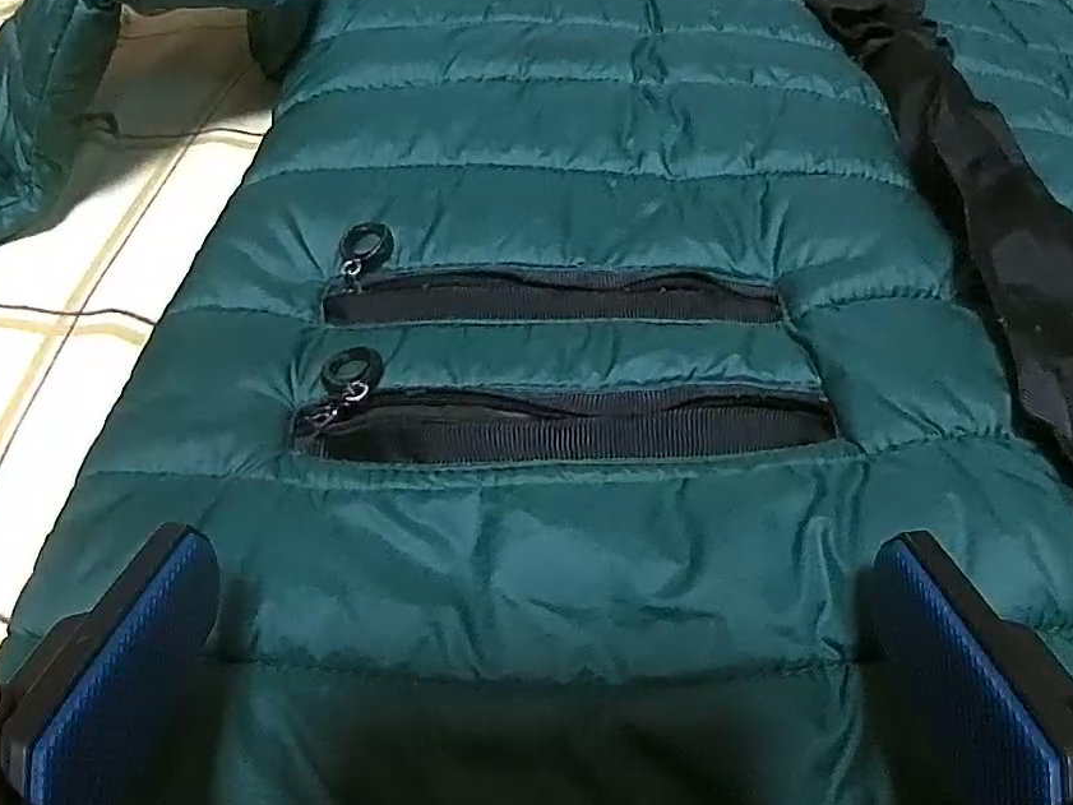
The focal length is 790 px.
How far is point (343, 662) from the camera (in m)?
0.12
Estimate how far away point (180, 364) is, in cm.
16.7
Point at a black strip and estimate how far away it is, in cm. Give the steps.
Location: (451, 294)
Endpoints: (327, 296), (776, 296)
Size in pixels = 776 − 327 = 449 px
Actual size ≈ 10.6 cm
Distance from the camera = focal length × actual size / size in pixels = 790 × 10.6 / 449 = 18.7 cm
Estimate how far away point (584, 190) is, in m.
0.21
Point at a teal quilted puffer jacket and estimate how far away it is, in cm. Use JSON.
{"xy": [570, 339], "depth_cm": 17.0}
